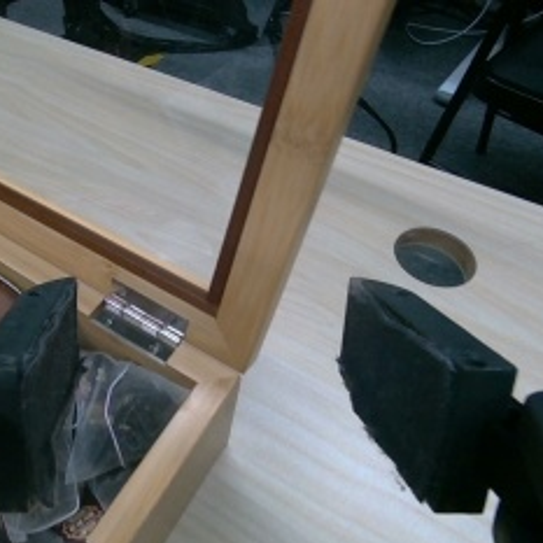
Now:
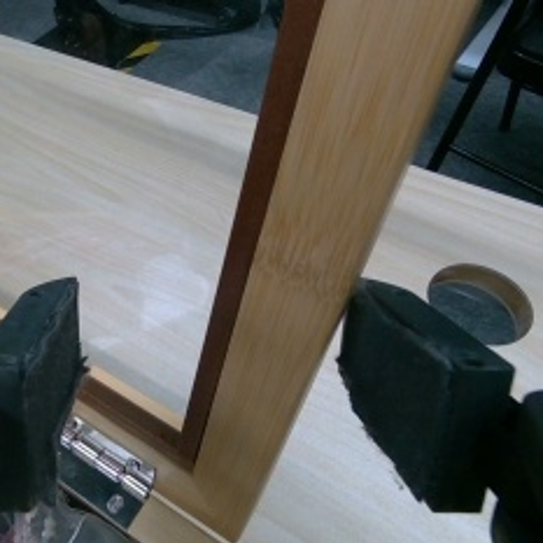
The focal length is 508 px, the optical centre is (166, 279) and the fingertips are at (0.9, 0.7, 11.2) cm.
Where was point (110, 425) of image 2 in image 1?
[154, 288]
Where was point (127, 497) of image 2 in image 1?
[164, 345]
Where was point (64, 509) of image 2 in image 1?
[112, 359]
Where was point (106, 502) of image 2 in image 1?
[149, 345]
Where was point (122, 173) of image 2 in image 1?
[146, 148]
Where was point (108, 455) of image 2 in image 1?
[150, 317]
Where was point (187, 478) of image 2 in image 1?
[211, 321]
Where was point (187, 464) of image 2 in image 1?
[211, 309]
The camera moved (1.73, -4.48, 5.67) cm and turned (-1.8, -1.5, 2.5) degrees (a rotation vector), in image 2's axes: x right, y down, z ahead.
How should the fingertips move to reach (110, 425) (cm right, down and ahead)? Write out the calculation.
Match in image 1: (154, 288)
Lens distortion: small
Corrected for the turn = (154, 288) rotated by (1.8, 1.5, -2.5) degrees = (167, 272)
Disparity in y = 272 - 425 = -153 px
Pixels from centre = 272 - 279 = -7 px
Depth = (focal length · move down - pixels from centre · move ahead) / disparity = (508 · (-4.48) - (-7) · 5.67) / (-153) = (-2275.84 - (-39.69)) / (-153) = -2236.15 / (-153) = 14.6 cm
Right of the camera = (x - centre x) · depth / focal length = (110 - 166) · 14.6 / 508 = -1.6 cm
Down from the camera = (y - centre y) · depth / focal length = (425 - 279) · 14.6 / 508 = 4.2 cm
Offset = (right, down, depth) - fingertips = (-1.6, 4.2, 14.6) - (0.9, 0.7, 11.2) = (-2.5, 3.5, 3.4) cm
If I closed now, would that point be between the fingertips? no
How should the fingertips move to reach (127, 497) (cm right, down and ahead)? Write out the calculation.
Match in image 1: (164, 345)
Lens distortion: small
Corrected for the turn = (164, 345) rotated by (1.8, 1.5, -2.5) degrees = (180, 329)
Disparity in y = 329 - 497 = -168 px
Pixels from centre = 329 - 279 = 50 px
Depth = (focal length · move down - pixels from centre · move ahead) / disparity = (508 · (-4.48) - 50 · 5.67) / (-168) = (-2275.84 - 283.5) / (-168) = -2559.34 / (-168) = 15.2 cm
Right of the camera = (x - centre x) · depth / focal length = (127 - 166) · 15.2 / 508 = -1.2 cm
Down from the camera = (y - centre y) · depth / focal length = (497 - 279) · 15.2 / 508 = 6.5 cm
Offset = (right, down, depth) - fingertips = (-1.2, 6.5, 15.2) - (0.9, 0.7, 11.2) = (-2.1, 5.8, 4.0) cm
If I closed now, would that point be between the fingertips? no
